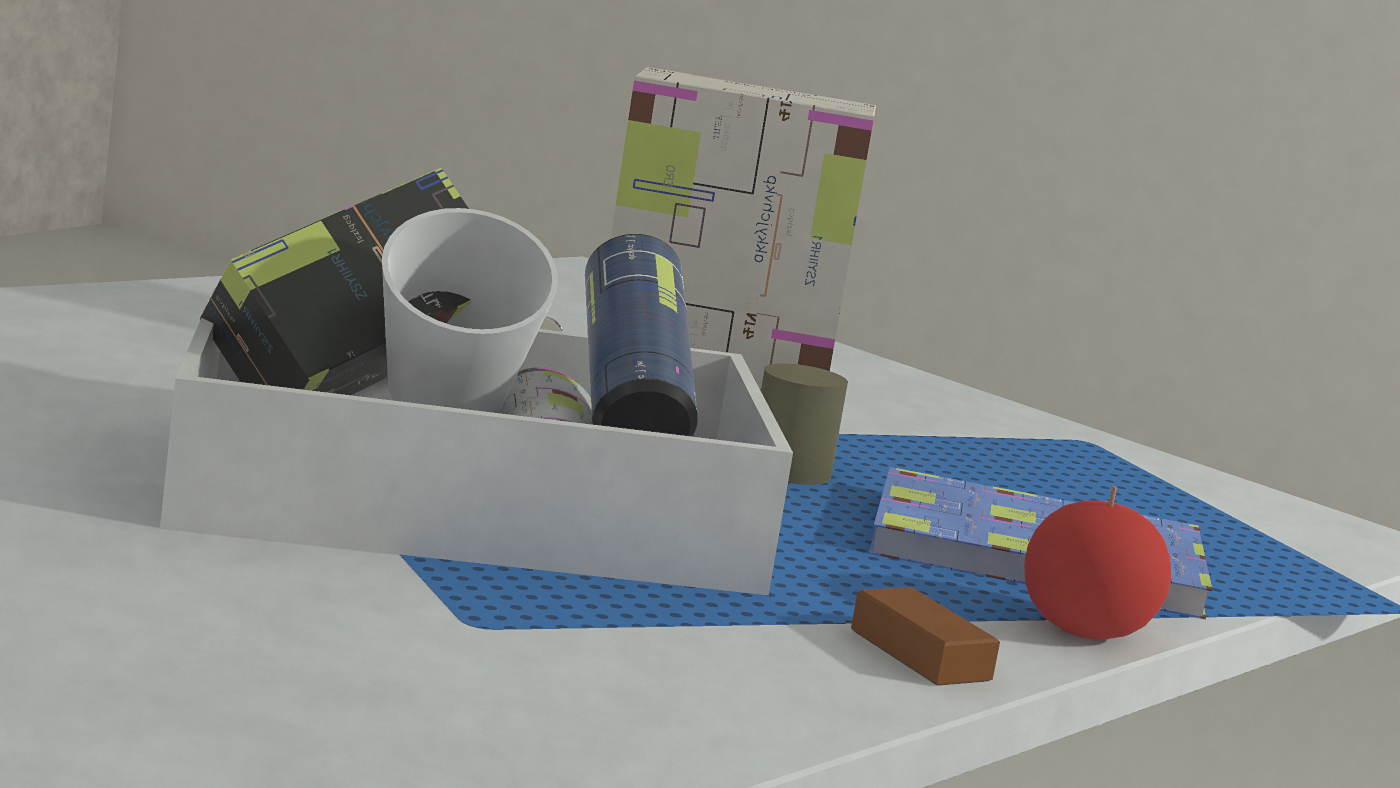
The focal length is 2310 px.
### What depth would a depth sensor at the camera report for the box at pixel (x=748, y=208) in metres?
I'd say 1.4 m.

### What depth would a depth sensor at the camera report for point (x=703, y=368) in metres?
I'd say 1.3 m.

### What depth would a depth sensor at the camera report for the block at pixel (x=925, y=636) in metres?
I'd say 1.1 m.

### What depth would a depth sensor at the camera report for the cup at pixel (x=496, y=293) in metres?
I'd say 1.2 m.

